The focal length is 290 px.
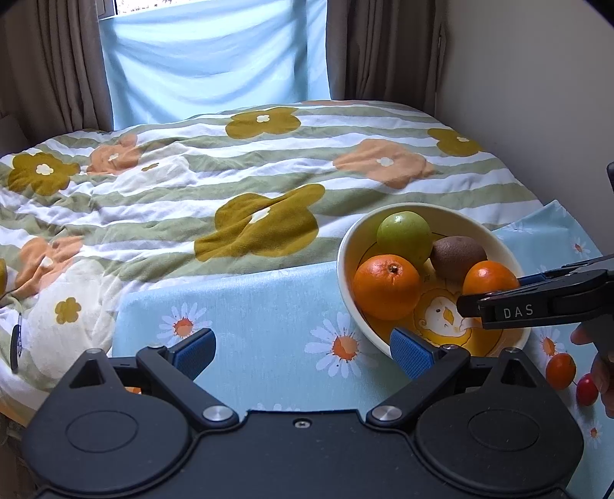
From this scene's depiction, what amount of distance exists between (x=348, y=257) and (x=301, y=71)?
1.401 meters

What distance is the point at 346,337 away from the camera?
0.240 metres

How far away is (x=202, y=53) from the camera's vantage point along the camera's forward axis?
3.410 feet

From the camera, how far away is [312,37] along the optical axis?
1093mm

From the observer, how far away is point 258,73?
1.189m

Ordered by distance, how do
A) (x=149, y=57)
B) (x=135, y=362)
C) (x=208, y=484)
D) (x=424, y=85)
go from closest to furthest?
(x=208, y=484), (x=135, y=362), (x=149, y=57), (x=424, y=85)

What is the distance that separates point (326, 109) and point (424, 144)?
0.396 m

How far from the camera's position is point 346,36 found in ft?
3.321

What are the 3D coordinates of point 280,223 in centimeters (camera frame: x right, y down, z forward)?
(-4.5, -8.7, 58.1)

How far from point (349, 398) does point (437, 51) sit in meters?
1.526

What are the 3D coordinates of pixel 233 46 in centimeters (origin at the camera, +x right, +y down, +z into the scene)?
(-33.2, -106.4, 105.2)

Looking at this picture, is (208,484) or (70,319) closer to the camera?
(208,484)

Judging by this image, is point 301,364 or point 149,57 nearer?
point 301,364

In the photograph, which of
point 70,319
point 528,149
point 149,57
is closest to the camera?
point 70,319

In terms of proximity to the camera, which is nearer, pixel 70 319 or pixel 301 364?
pixel 301 364

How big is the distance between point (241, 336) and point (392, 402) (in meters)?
0.195

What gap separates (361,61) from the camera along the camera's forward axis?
1.117 metres

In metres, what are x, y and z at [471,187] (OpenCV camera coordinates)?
(0.475, -0.222, 0.684)

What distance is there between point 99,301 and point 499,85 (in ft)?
4.856

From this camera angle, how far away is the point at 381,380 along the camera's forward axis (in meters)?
0.214

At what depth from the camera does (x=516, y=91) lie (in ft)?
2.289

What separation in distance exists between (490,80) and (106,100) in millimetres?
1776

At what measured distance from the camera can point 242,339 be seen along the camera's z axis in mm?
241
